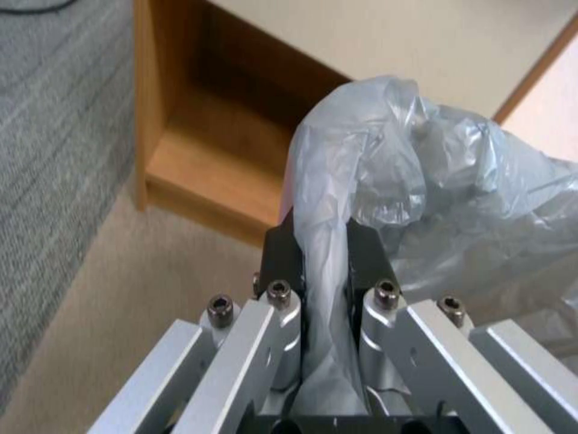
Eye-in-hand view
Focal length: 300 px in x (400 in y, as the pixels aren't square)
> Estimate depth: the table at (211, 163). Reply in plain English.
The photo places the table at (211, 163) at a depth of 463 mm.
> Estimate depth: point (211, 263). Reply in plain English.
The photo places point (211, 263) at a depth of 456 mm.
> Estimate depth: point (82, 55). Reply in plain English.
The photo places point (82, 55) at a depth of 564 mm.
